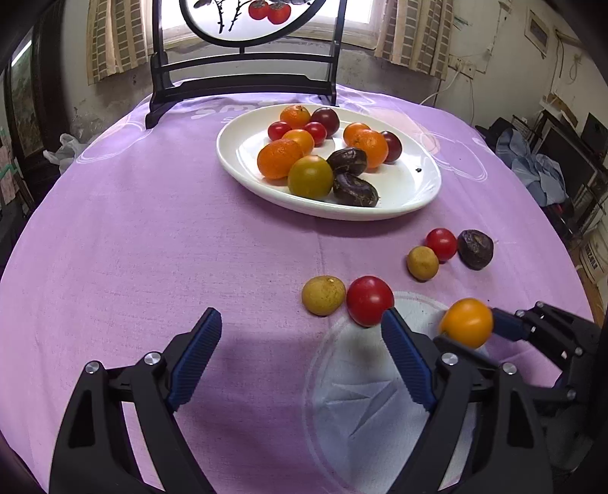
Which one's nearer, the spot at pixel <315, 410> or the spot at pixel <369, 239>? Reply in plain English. The spot at pixel <315, 410> is closest.
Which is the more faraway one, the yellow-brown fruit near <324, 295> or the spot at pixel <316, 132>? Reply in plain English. The spot at pixel <316, 132>, I'd say.
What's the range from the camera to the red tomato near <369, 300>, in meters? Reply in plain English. 0.136 m from the camera.
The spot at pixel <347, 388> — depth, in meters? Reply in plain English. Around 0.121 m.
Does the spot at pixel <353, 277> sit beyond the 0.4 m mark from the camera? No.
